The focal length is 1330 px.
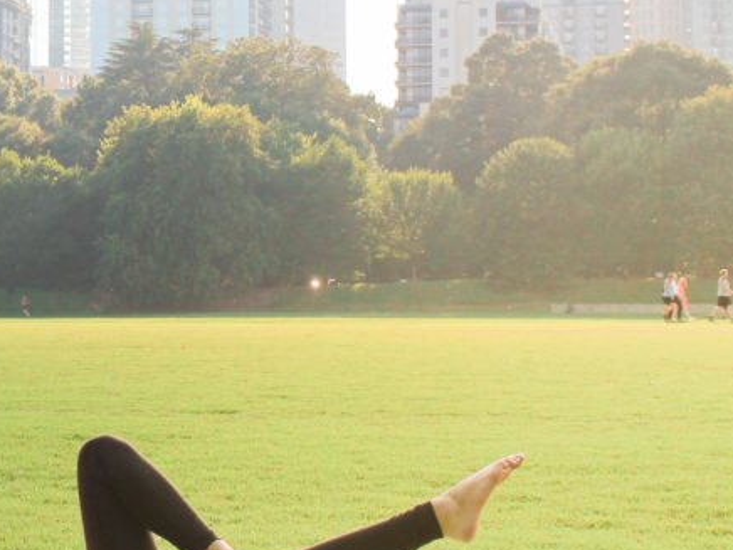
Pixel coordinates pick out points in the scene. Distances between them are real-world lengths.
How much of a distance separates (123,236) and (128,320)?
18614 mm

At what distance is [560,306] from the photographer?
200 ft

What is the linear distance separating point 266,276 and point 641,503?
5593 centimetres

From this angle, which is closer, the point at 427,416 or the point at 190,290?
the point at 427,416

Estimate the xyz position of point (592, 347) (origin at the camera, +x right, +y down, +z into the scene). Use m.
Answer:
(4.15, 1.31, 24.91)

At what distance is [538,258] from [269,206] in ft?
43.0

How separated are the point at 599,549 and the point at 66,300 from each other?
60.0 meters

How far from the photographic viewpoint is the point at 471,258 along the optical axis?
68.0 meters

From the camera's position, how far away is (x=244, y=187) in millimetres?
63812

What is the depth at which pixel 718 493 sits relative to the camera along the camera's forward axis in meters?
9.01

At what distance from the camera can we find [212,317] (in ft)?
161

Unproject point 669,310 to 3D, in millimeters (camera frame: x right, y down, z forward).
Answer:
(9157, 1035, 40946)

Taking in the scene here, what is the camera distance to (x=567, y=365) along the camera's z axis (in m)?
20.0

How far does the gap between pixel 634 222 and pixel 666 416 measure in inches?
2001

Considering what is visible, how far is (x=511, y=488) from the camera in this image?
30.2 ft

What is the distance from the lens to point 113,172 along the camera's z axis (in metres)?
64.4

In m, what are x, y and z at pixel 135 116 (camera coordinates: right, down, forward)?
(-11.56, -7.89, 65.93)

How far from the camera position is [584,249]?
63.9m

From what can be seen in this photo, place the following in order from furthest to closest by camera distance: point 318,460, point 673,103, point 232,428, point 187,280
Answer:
point 673,103 > point 187,280 > point 232,428 > point 318,460

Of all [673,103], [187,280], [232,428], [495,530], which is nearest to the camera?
[495,530]

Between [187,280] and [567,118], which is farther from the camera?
[567,118]

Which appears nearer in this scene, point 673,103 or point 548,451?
point 548,451

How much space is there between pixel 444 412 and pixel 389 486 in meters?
4.51
